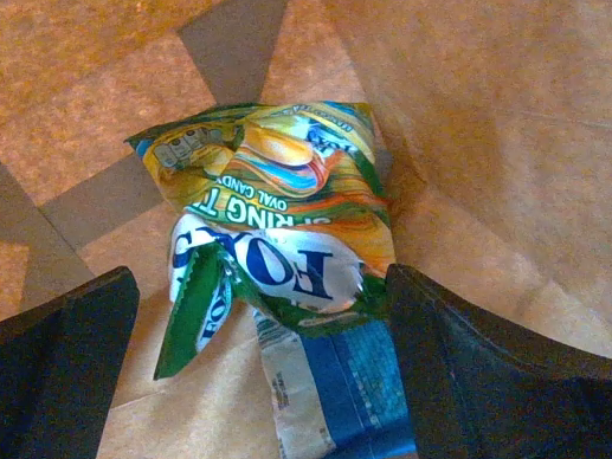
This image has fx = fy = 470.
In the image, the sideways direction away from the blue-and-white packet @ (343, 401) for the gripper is left.
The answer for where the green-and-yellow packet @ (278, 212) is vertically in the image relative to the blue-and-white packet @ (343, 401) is up.
